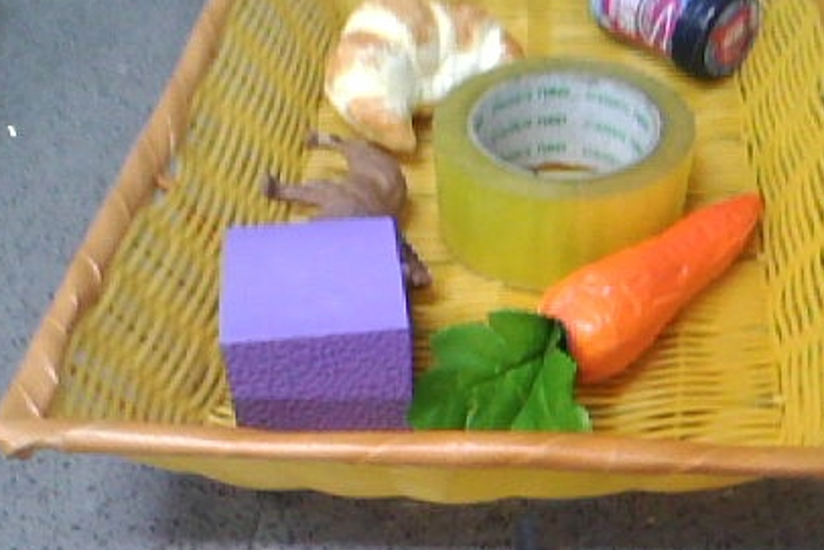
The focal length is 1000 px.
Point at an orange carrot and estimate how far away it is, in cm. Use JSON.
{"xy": [613, 303], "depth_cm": 35.6}
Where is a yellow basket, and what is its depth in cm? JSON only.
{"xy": [816, 364], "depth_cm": 35.8}
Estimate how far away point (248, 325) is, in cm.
31.4
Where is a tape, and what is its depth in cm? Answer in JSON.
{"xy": [565, 155], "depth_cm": 47.5}
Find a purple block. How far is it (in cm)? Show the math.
Location: (317, 348)
Edges: (220, 323), (408, 323)
Size in the image = 408 - 220 = 188 px
True size ≈ 5.9 cm
Distance = focal length · true size / size in the image = 1000 · 5.9 / 188 = 31.4 cm
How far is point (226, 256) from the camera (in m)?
0.34
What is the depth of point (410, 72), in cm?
47.8
